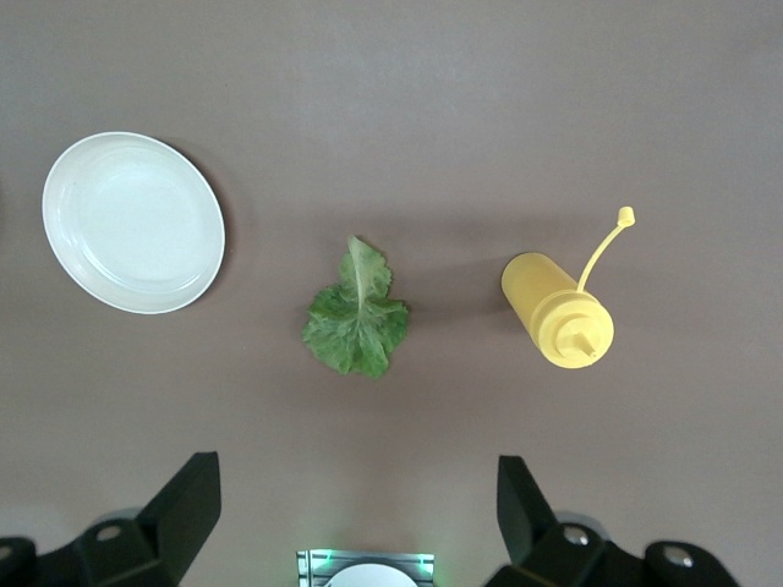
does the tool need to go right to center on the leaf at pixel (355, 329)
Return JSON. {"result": false}
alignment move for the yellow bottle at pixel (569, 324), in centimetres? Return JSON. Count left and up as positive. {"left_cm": -15, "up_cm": 1}
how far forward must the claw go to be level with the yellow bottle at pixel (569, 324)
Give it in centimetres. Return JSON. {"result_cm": 21}
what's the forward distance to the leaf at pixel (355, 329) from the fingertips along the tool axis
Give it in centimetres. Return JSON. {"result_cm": 39}
